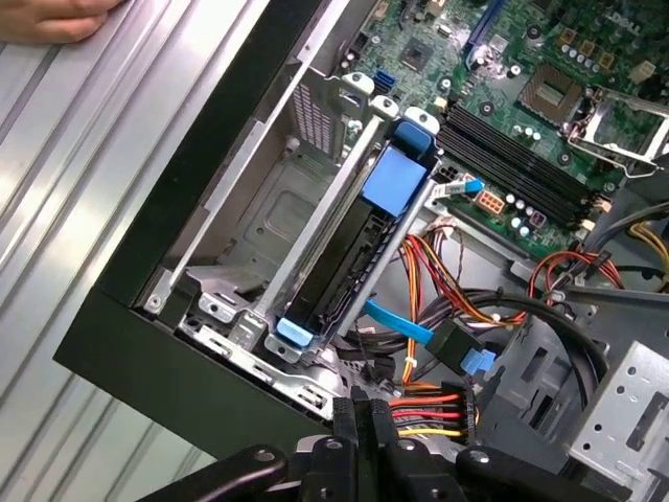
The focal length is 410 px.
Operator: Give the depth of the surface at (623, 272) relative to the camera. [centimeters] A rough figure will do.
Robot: Approximately 35 centimeters.
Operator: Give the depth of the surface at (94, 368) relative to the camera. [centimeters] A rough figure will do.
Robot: Approximately 17 centimeters.
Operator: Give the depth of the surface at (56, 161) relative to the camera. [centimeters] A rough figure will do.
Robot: Approximately 35 centimeters.
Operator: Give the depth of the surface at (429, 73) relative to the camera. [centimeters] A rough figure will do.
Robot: Approximately 33 centimeters.
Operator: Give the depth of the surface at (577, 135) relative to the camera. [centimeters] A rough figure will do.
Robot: Approximately 33 centimeters.
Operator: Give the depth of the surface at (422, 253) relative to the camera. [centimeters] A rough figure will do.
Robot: Approximately 30 centimeters.
